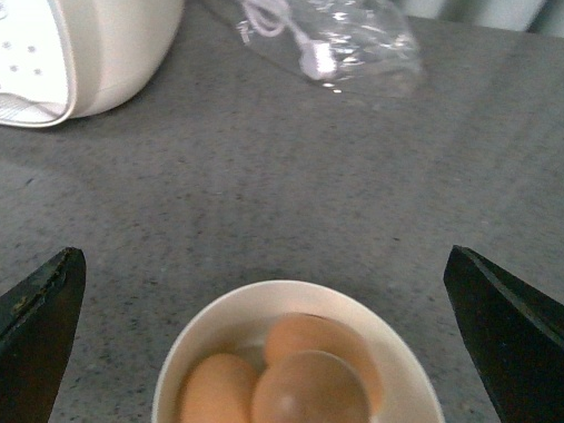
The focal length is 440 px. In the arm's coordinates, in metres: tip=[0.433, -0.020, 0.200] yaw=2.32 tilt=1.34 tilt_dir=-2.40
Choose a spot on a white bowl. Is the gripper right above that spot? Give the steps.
White bowl: at (198, 333)
Where the gripper would land: (230, 417)
Error right in the picture ≈ -0.014 m
Error up in the picture ≈ 0.033 m
Picture right, in the arm's axes = (cos(yaw), sin(yaw)) = (cos(2.32), sin(2.32)) = (-0.681, 0.732)
Picture up, in the arm's axes = (-sin(yaw), cos(yaw)) = (-0.732, -0.681)
Move = error right * picture right + error up * picture up = -0.014 * (-0.681, 0.732) + 0.033 * (-0.732, -0.681) = (-0.015, -0.033) m
New position = tip + move = (0.433, -0.020) + (-0.015, -0.033) = (0.418, -0.053) m
Length of the move = sqrt((-0.015)^2 + (-0.033)^2) = 0.036 m
Lined up (within 0.02 m)? 0.036 >= 0.02, so no
